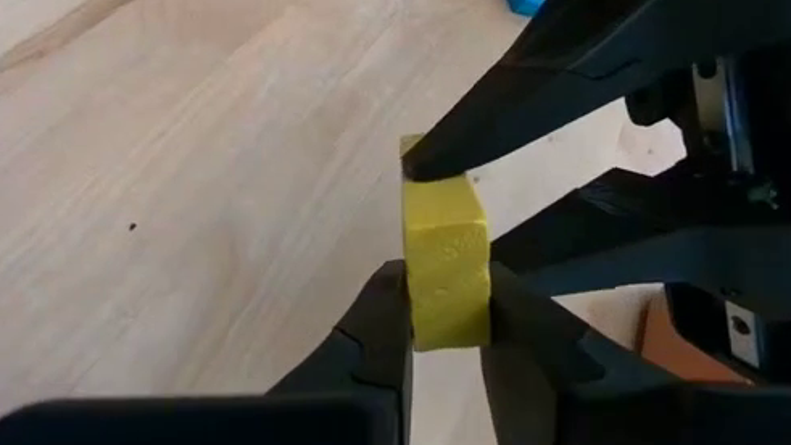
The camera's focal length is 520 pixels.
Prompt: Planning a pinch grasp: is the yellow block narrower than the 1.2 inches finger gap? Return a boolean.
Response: True

